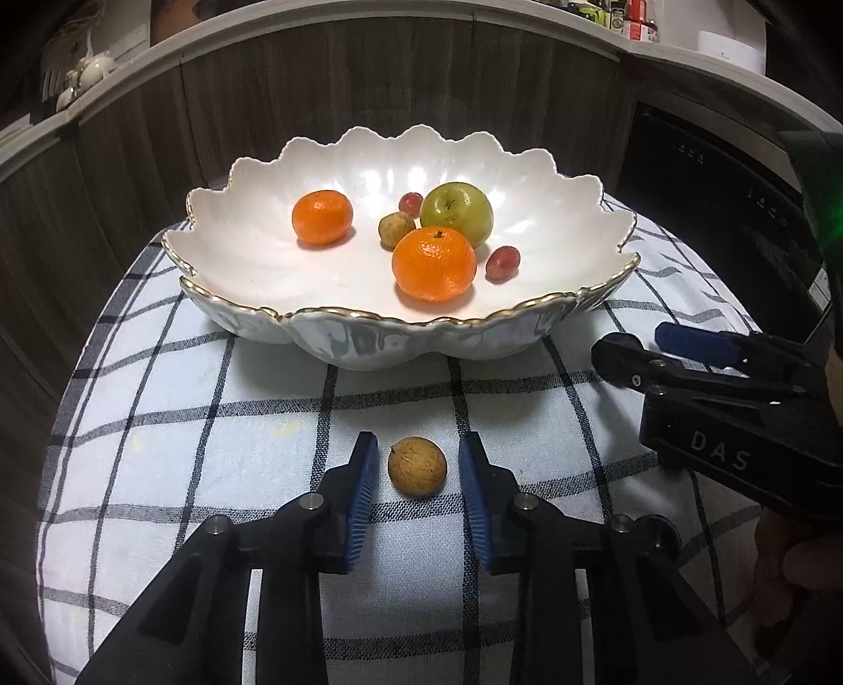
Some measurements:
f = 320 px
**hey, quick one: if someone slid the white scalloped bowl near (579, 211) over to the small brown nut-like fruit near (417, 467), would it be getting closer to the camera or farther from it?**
Closer

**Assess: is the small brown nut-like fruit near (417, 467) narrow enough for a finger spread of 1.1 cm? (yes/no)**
No

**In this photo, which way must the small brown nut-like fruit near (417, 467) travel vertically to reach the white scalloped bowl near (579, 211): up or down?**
Up

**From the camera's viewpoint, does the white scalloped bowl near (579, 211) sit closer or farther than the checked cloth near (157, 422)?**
Farther

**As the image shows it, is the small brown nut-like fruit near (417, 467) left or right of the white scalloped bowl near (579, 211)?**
Left

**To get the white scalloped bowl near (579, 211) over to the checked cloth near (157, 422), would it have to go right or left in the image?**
Left

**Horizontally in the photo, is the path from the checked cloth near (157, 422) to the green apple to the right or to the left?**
Right

